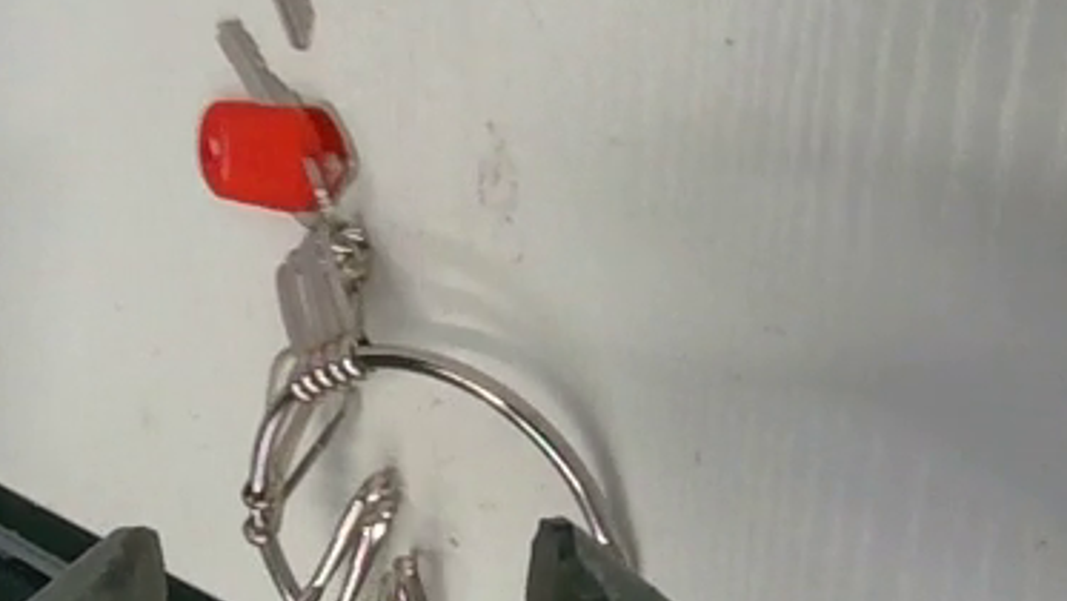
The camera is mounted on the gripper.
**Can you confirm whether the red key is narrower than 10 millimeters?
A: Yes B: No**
B: No

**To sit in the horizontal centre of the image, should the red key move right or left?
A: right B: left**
A: right

